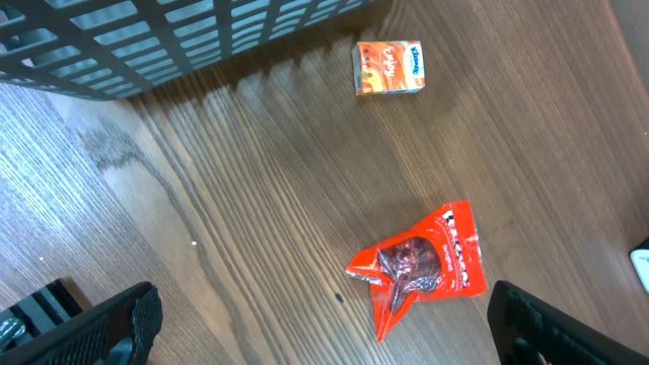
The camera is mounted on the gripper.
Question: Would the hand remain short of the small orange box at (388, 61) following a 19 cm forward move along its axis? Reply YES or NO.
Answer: YES

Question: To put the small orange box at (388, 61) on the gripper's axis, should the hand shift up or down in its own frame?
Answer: up

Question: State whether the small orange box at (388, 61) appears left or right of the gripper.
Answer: right

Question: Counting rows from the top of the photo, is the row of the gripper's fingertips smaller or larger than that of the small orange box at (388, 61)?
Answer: larger

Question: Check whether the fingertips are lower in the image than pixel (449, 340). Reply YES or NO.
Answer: NO

